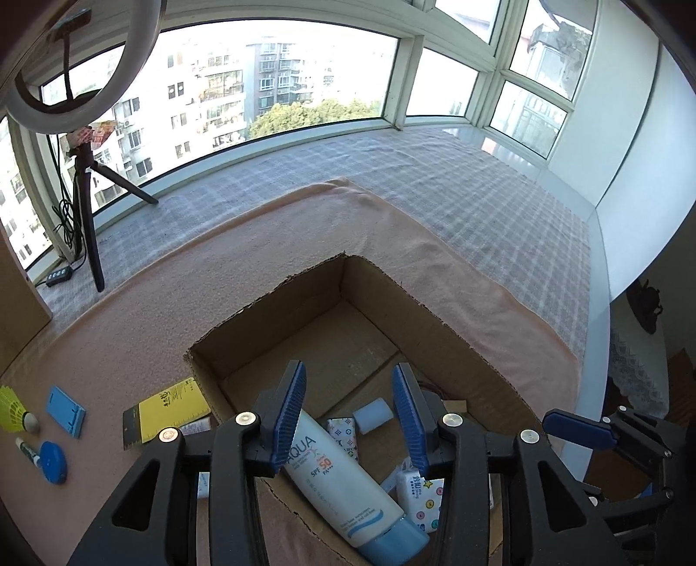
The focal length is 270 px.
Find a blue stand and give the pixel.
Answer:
(65, 409)

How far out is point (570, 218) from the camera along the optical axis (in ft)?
1.95

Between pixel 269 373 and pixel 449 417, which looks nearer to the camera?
pixel 449 417

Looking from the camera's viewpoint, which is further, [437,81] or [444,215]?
[437,81]

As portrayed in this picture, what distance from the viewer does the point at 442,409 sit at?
8.2 cm

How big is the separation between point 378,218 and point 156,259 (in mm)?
321

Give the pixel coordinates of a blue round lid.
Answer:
(51, 462)

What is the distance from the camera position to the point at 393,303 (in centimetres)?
23.4

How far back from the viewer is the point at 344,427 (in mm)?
193

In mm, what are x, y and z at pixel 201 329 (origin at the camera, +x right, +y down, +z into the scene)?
(-151, 33, 241)

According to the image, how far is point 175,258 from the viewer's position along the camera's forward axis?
11.40 inches

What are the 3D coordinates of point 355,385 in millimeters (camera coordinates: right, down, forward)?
(5, 77, 225)

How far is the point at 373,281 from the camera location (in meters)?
0.24

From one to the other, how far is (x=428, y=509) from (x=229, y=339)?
197 millimetres

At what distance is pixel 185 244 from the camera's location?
0.30 meters

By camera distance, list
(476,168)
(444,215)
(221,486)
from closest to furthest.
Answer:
(221,486)
(444,215)
(476,168)

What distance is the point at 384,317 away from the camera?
0.25 meters

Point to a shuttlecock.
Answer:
(13, 409)

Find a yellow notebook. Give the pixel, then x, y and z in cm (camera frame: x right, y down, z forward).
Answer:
(170, 409), at (-15.5, 9.8, 17.9)

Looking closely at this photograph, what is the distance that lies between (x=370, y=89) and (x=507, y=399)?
79.8cm

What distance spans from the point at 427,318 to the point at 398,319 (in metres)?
0.03
